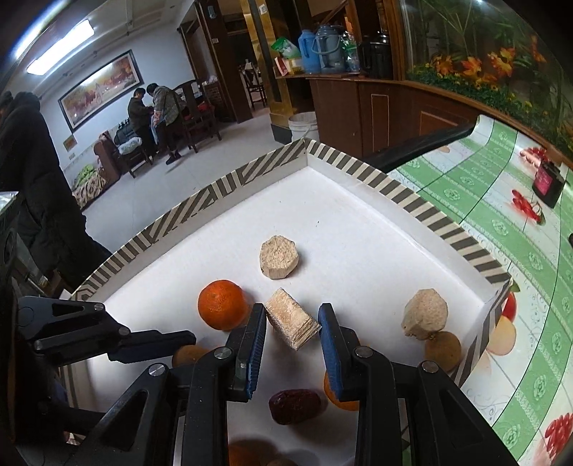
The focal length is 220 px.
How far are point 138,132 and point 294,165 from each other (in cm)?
359.6

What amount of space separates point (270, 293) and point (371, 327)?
0.07 metres

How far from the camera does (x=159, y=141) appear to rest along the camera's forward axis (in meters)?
2.31

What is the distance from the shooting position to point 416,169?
0.730ft

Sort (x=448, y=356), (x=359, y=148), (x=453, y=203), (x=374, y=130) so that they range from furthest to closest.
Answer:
(x=359, y=148) > (x=374, y=130) > (x=453, y=203) > (x=448, y=356)

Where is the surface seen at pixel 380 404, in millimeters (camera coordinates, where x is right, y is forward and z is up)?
(28, 51, -45)

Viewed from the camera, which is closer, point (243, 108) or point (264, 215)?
point (264, 215)

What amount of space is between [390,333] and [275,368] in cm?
7.4

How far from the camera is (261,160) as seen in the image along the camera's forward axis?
19.2 centimetres

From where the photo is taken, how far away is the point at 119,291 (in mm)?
172

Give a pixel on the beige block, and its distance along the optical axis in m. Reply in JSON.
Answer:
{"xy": [295, 324], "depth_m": 0.105}

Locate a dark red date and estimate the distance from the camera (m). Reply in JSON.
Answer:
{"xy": [294, 406], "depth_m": 0.094}

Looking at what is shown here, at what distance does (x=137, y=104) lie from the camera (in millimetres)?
2180

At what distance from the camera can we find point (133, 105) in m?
2.14

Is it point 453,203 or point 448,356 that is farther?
point 453,203

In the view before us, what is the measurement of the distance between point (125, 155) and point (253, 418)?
12.591ft

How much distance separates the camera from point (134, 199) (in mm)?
2169

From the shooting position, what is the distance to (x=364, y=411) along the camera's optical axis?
5.3 centimetres

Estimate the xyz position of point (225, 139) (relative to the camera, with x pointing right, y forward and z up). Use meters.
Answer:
(-0.833, 2.561, 1.536)
